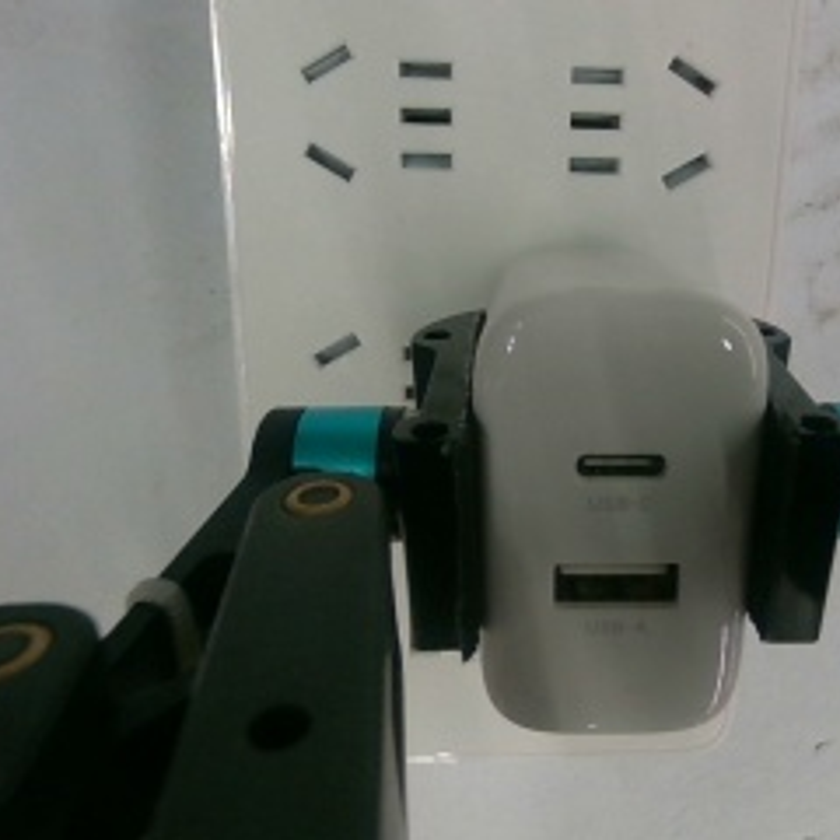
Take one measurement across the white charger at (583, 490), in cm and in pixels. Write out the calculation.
Real size ≈ 3.1 cm
Opposite edges: (484, 490), (754, 490)
Size in pixels = 754 − 484 = 270 px
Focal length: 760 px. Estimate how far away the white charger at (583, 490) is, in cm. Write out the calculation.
Depth = focal length × real size ÷ size in pixels = 760 × 3.1 ÷ 270 = 8.7 cm
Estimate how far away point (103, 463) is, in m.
0.152
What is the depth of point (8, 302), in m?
0.143
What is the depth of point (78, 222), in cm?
14.0
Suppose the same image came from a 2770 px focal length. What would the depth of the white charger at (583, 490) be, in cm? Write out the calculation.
Depth = focal length × real size ÷ size in pixels = 2770 × 3.1 ÷ 270 = 31.8 cm
